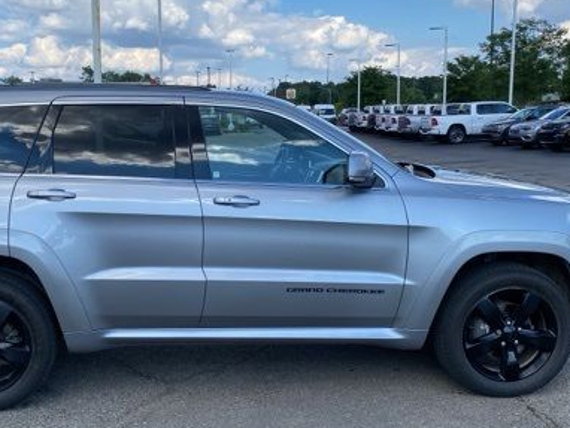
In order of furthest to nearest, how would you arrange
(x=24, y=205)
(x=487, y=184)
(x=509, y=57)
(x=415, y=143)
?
(x=509, y=57) > (x=415, y=143) > (x=487, y=184) > (x=24, y=205)

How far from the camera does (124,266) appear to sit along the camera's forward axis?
13.1 feet

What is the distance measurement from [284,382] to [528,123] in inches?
1158

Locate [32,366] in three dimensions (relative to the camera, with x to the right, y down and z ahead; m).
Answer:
(-1.41, 0.85, 4.05)

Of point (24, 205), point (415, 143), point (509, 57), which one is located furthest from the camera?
point (509, 57)

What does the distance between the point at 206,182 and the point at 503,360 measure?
2.02 m

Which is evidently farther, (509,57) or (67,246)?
(509,57)

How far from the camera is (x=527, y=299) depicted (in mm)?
4451

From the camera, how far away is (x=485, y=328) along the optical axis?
4504 mm

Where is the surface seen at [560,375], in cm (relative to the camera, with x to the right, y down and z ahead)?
(175, 103, 499)

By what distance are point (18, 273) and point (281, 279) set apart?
1.45 m

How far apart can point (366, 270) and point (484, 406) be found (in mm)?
1065

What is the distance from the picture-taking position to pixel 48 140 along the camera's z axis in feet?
13.4

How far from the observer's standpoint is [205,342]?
4.19 metres

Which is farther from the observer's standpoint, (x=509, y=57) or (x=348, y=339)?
(x=509, y=57)

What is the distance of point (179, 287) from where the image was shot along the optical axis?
13.3 ft

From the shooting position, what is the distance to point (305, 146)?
4.33 meters

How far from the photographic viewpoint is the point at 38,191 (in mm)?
3957

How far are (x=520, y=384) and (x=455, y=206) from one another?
3.75ft

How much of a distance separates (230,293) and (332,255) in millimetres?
598

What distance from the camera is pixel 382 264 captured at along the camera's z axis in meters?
4.25

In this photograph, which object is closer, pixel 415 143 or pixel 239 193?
pixel 239 193

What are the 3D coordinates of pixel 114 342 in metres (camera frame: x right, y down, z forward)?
(-0.95, 0.72, 4.11)
